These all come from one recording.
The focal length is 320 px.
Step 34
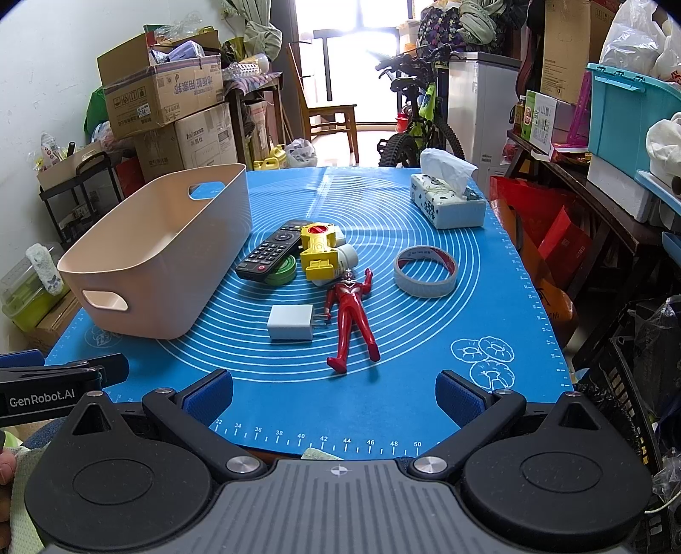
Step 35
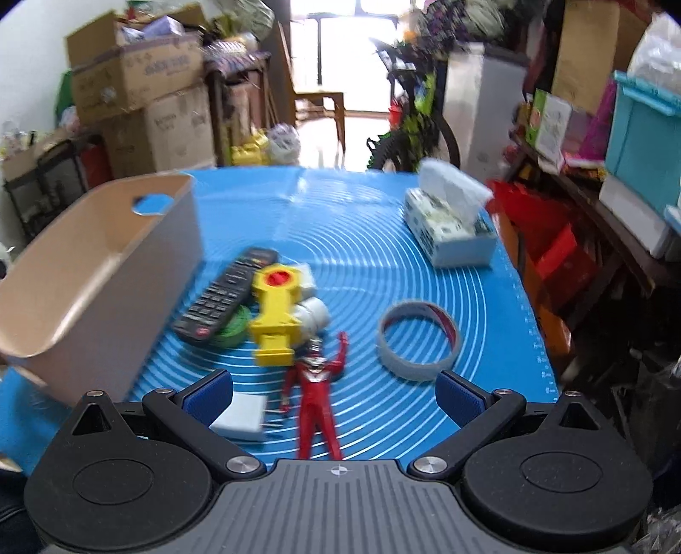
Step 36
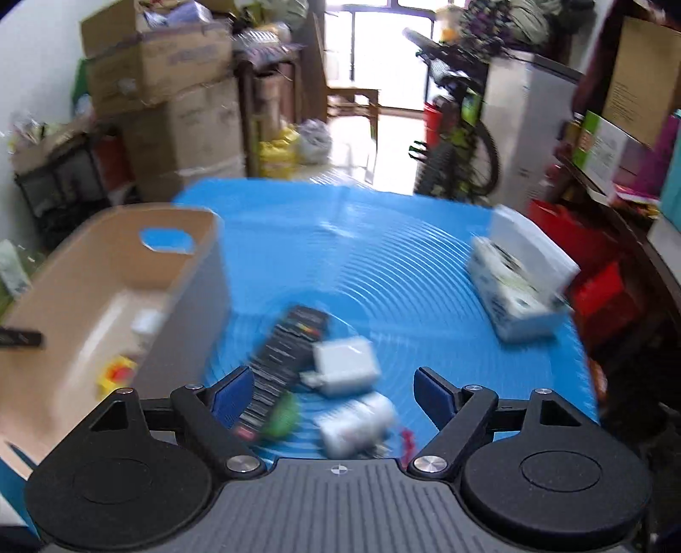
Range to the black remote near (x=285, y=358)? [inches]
roughly 11.1 inches
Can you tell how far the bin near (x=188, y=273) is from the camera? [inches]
roughly 9.1 inches
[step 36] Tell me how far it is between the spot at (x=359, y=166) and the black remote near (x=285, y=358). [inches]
roughly 65.7 inches
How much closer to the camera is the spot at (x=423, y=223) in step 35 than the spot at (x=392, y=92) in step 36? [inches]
85.4 inches
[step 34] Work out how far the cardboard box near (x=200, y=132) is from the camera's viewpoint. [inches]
roughly 40.5 inches
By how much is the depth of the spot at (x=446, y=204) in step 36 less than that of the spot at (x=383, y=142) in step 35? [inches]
7.0 inches
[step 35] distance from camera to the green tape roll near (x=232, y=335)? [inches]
roughly 11.5 inches
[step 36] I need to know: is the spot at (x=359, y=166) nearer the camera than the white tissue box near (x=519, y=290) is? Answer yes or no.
no
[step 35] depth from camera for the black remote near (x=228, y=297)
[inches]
roughly 12.4 inches
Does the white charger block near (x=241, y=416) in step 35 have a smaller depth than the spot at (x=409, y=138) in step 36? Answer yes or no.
yes
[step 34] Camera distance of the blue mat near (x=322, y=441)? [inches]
roughly 9.6 inches
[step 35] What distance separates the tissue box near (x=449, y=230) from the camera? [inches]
roughly 14.4 inches
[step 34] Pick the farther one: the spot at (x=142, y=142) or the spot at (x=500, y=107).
the spot at (x=500, y=107)
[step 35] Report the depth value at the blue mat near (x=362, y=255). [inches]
roughly 16.2 inches
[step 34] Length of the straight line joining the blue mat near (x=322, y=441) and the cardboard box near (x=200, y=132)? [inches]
roughly 48.0 inches
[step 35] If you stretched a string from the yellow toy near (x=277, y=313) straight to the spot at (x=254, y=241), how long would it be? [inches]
roughly 8.2 inches
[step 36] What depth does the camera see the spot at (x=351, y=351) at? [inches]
roughly 11.3 inches
